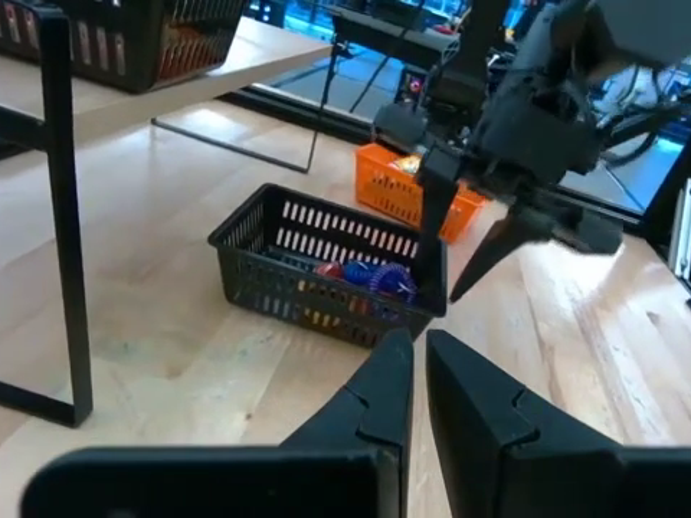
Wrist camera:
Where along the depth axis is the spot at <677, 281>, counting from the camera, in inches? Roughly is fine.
Roughly 23 inches.
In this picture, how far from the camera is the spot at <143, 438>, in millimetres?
241 millimetres from the camera.
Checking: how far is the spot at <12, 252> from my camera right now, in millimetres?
Its depth is about 336 millimetres.
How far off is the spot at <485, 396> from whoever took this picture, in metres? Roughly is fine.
The camera is 0.07 metres from the spot at <485, 396>.
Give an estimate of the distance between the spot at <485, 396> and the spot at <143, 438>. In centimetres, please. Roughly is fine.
22 centimetres or so.
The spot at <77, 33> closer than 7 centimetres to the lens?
no
